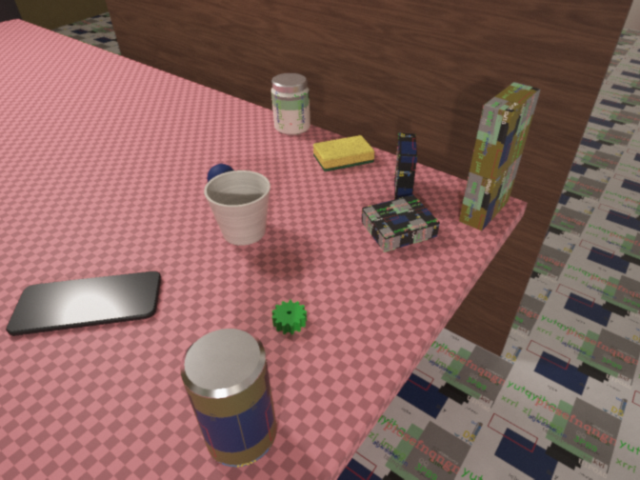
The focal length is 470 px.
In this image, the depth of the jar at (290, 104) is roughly 87.2 cm.
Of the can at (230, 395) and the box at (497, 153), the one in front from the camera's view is the can.
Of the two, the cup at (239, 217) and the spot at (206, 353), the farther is the cup at (239, 217).
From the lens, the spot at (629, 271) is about 165.0 cm away.
